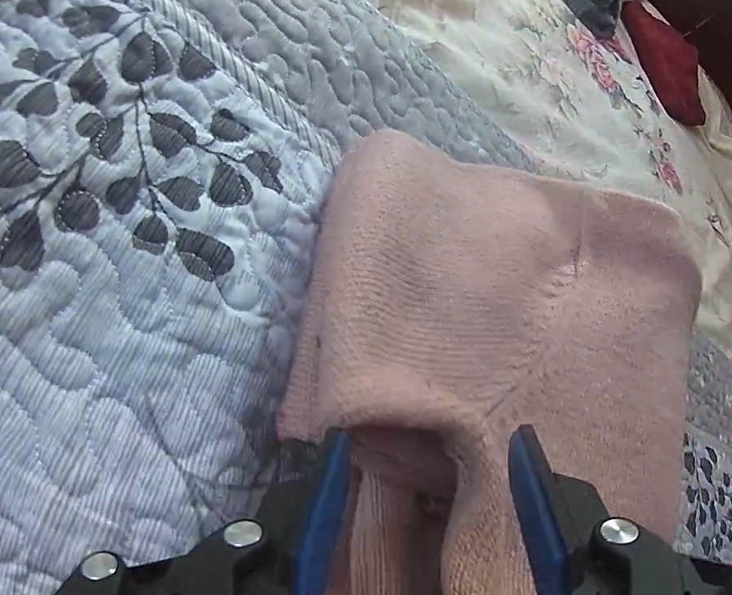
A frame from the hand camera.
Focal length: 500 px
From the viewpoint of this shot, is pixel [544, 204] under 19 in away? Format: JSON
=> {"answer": true}
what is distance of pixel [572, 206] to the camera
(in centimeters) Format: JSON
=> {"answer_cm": 25.8}
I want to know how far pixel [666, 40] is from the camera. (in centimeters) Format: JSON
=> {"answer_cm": 96.7}
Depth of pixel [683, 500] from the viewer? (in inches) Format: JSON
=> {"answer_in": 14.9}
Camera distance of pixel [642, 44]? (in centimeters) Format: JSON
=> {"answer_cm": 95.2}
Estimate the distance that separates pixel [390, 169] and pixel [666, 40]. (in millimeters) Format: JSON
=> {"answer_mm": 1194}
